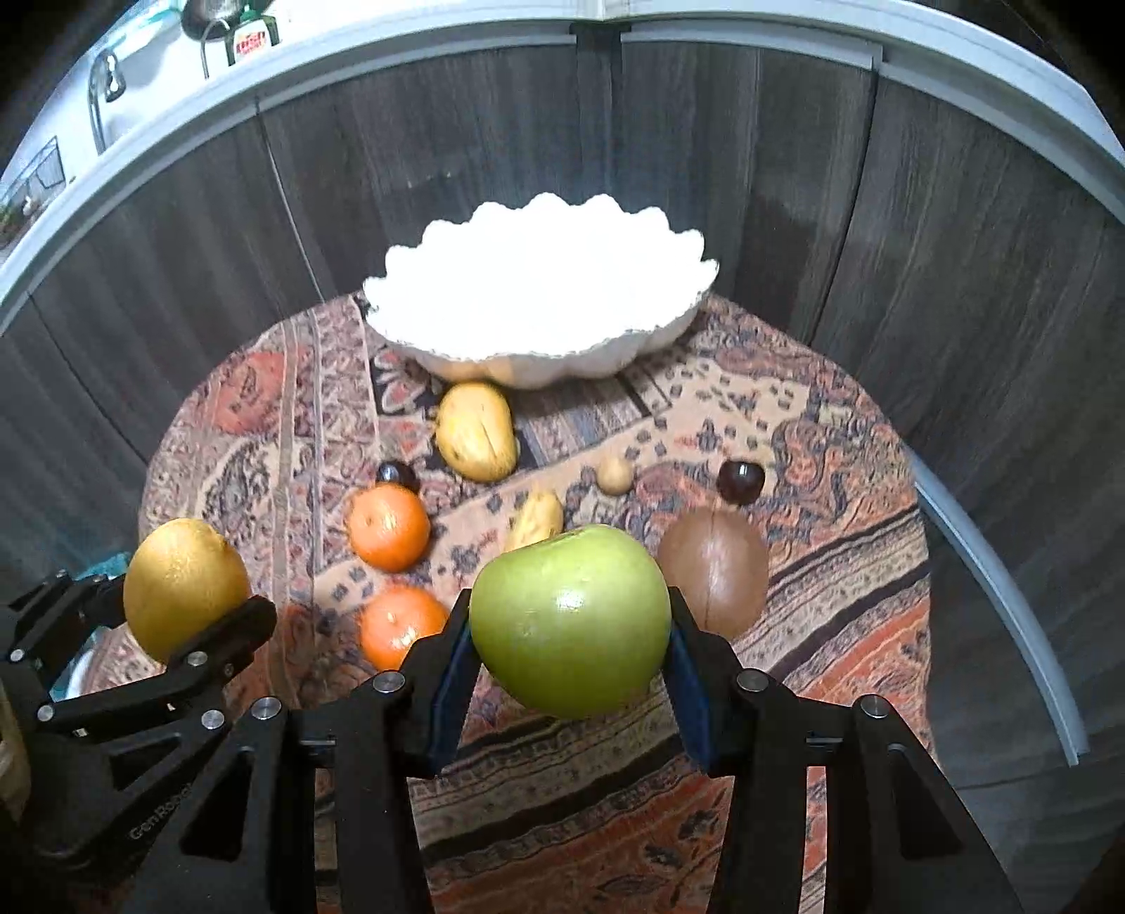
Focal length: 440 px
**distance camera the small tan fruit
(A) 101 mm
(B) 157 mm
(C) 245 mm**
(C) 245 mm

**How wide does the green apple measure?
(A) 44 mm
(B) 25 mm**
(A) 44 mm

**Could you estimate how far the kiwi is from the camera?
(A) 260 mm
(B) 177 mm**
(B) 177 mm

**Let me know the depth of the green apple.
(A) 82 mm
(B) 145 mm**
(A) 82 mm

